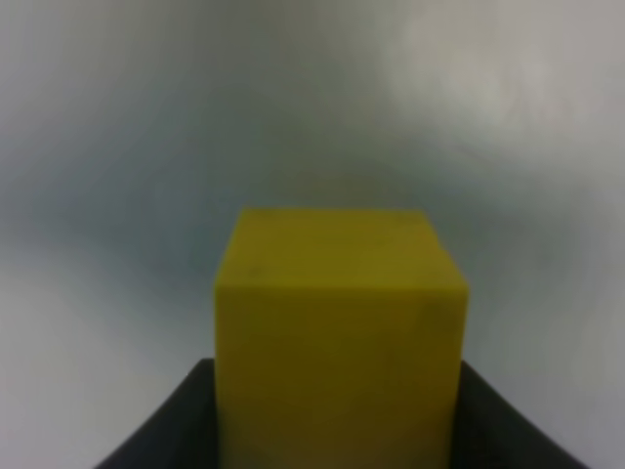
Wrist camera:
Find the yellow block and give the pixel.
(340, 332)

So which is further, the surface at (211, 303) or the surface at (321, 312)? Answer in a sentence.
Out of the surface at (211, 303) and the surface at (321, 312), the one further from the camera is the surface at (211, 303).

